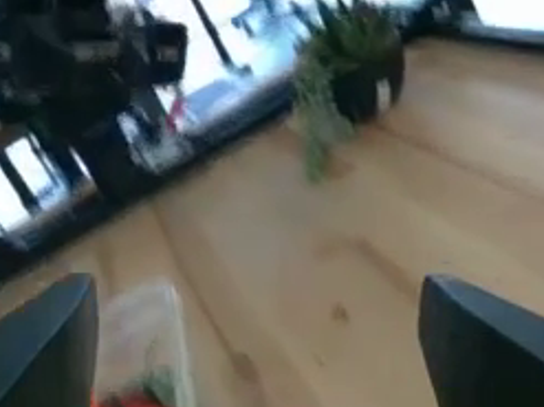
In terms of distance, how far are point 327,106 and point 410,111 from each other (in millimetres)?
77

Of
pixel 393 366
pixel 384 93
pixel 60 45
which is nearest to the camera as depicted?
pixel 393 366

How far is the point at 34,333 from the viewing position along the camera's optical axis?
80 mm

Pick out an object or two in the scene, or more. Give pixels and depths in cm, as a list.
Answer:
- tupperware (146,383): 39.1 cm

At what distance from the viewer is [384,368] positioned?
1.274ft

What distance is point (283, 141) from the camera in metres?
0.75

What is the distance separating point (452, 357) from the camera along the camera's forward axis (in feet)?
0.33

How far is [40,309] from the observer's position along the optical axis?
0.09m

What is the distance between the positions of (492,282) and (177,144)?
47.3 centimetres

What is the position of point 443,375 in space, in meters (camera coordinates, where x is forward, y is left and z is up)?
(0.102, -0.024, -0.024)

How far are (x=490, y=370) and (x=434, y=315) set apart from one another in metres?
0.02

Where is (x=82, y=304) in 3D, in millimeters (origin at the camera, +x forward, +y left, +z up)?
(90, 24, -13)

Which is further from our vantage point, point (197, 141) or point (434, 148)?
point (197, 141)

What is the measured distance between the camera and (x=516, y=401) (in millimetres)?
85

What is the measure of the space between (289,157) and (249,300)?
232 millimetres

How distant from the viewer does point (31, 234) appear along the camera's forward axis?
30.63 inches

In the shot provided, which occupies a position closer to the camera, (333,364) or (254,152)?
(333,364)

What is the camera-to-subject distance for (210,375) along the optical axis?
1.491 ft
